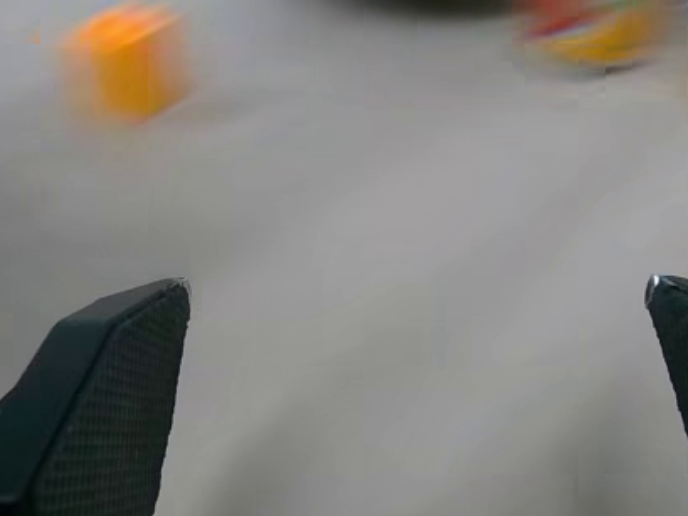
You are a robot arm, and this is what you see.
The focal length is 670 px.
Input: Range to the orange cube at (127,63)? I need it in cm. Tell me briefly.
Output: Roughly 27.5 centimetres.
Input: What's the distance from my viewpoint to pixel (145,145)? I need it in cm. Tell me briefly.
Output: Depth: 27.1 centimetres.
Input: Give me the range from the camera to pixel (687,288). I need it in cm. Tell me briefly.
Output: About 9.1 centimetres from the camera.
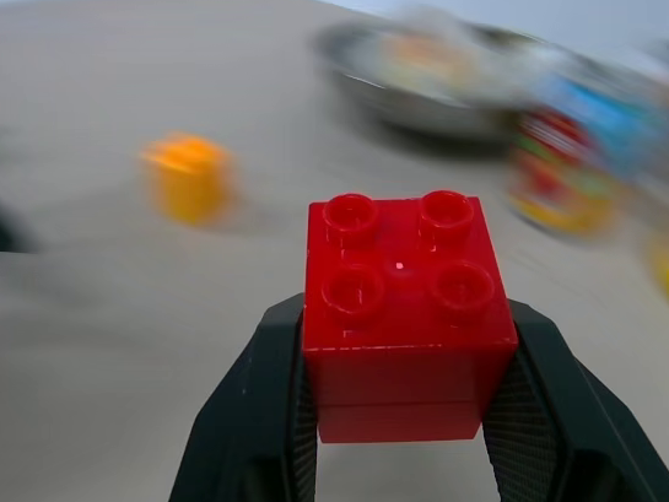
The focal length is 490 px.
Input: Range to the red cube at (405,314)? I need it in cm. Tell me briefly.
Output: Roughly 7.3 centimetres.
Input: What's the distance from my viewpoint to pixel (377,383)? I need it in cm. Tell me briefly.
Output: Depth: 7.6 centimetres.
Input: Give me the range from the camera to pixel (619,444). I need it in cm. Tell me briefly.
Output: About 5.8 centimetres from the camera.
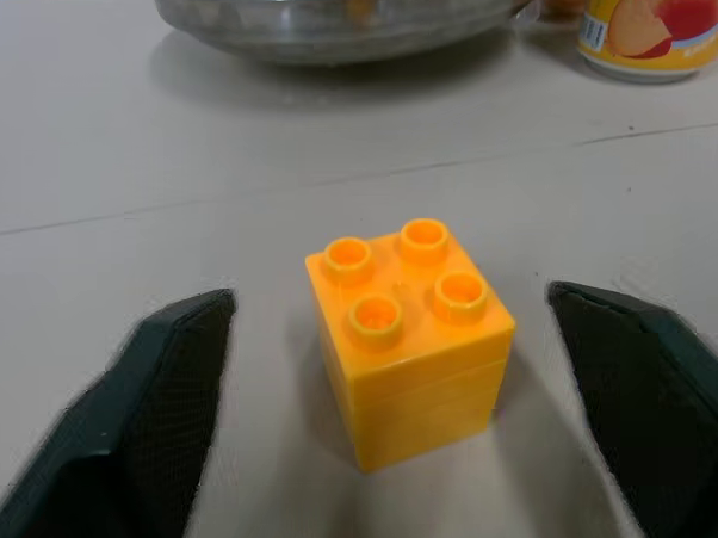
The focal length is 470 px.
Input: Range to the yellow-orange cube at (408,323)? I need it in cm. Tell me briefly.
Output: Roughly 8.9 centimetres.
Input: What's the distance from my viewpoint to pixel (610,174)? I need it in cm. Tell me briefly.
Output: Depth: 18.4 centimetres.
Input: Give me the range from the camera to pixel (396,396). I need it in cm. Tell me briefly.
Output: About 8.9 centimetres from the camera.
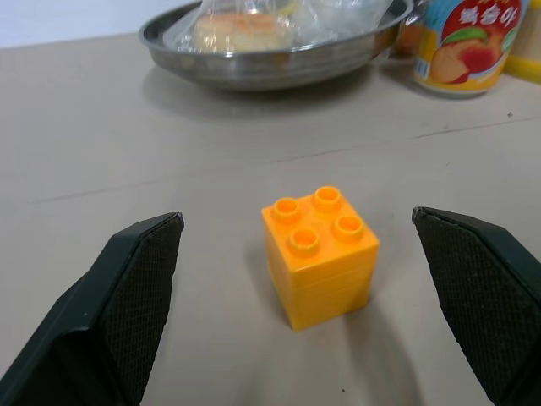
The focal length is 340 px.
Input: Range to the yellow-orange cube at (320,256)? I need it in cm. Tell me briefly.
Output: Roughly 10.8 centimetres.
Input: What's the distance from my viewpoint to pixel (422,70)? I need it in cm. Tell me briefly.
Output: Depth: 25.4 centimetres.
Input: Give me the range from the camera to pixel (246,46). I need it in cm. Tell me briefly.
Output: About 26.1 centimetres from the camera.
